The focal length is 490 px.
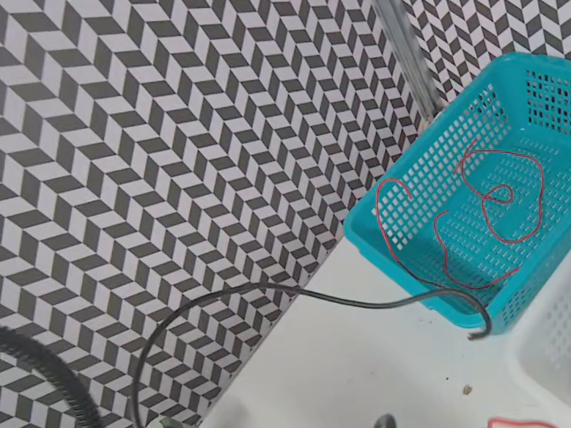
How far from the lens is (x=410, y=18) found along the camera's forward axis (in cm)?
77.6

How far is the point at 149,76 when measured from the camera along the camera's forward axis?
0.625 meters

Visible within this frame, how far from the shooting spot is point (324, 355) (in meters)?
0.693

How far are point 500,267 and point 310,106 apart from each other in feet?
1.180

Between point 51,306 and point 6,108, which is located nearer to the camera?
point 6,108

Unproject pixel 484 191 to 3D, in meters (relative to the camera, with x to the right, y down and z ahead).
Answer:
(0.302, -0.030, 0.695)

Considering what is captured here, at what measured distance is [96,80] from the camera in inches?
23.52

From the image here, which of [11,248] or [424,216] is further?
[424,216]

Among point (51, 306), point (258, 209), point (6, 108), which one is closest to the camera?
point (6, 108)

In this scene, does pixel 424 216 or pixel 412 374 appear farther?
pixel 424 216

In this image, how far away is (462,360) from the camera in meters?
0.565

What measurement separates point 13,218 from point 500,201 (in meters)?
0.611

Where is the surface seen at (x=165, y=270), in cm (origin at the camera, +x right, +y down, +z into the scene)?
(-15.7, 7.7, 70.7)

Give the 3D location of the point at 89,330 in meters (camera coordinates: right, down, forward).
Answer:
(-0.245, 0.145, 0.675)

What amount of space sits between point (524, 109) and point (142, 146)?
53.1cm

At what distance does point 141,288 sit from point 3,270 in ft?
0.516

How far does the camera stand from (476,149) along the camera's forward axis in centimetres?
71.3

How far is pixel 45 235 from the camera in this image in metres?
0.616

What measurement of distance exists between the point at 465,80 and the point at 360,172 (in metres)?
0.224

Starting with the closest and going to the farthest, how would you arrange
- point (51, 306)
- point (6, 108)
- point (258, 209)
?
point (6, 108) → point (51, 306) → point (258, 209)

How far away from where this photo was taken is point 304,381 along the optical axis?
2.249 feet

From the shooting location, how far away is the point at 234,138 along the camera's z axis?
27.86 inches

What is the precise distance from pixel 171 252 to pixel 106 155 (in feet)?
0.493
